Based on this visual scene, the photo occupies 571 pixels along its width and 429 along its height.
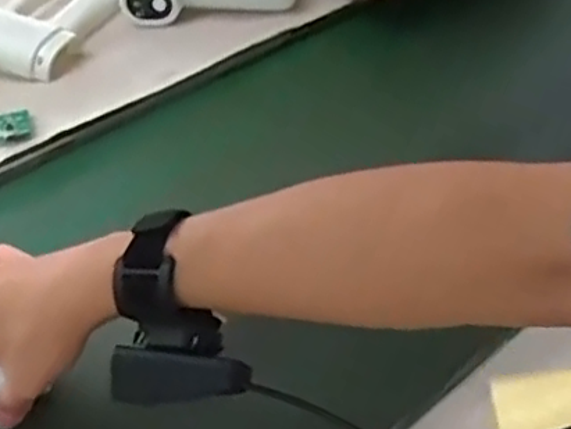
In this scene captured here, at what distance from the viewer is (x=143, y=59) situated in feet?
2.733

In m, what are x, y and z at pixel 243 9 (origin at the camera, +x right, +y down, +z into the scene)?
(-0.045, -0.221, 0.890)

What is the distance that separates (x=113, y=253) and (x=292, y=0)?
0.518 meters

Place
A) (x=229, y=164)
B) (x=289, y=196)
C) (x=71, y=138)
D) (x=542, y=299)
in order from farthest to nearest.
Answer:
(x=229, y=164)
(x=71, y=138)
(x=289, y=196)
(x=542, y=299)

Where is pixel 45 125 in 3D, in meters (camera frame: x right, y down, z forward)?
(-0.216, -0.080, 0.743)

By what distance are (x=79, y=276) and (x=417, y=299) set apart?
181 millimetres

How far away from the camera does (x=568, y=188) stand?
13.51 inches

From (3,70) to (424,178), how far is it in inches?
22.06

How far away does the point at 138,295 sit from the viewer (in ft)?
1.376

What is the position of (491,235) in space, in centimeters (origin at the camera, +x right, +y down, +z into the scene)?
(8.7, 0.9, 35.0)

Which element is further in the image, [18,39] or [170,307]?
[18,39]

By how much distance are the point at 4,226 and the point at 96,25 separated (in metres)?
0.240

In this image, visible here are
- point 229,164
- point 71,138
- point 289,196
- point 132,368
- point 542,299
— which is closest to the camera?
point 542,299

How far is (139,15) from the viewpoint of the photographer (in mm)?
862

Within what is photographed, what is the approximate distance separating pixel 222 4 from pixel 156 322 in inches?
21.27

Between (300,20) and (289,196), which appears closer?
(289,196)

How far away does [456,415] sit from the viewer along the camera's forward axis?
1.554ft

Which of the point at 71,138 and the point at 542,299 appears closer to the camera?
the point at 542,299

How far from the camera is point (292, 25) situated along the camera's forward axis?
850 millimetres

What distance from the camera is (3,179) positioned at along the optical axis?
699 millimetres

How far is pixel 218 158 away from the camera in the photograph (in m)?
0.914

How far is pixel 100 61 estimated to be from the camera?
822 mm

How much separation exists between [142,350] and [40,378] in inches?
2.79
